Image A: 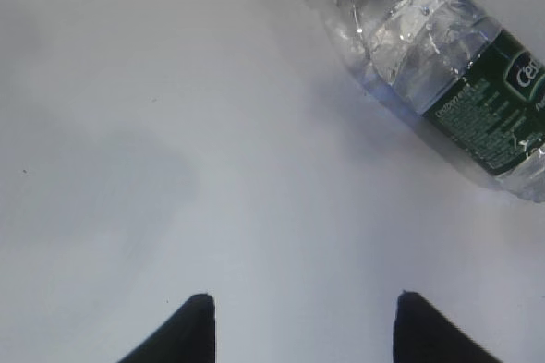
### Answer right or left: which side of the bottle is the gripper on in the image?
left

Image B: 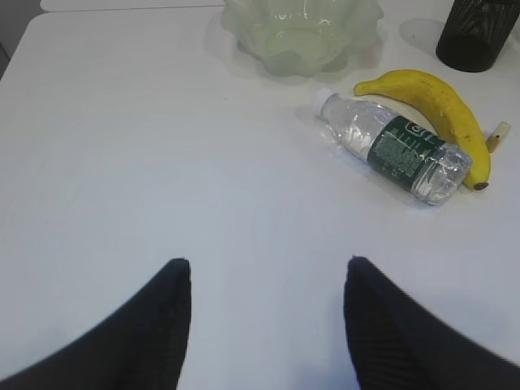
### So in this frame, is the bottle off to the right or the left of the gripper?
right

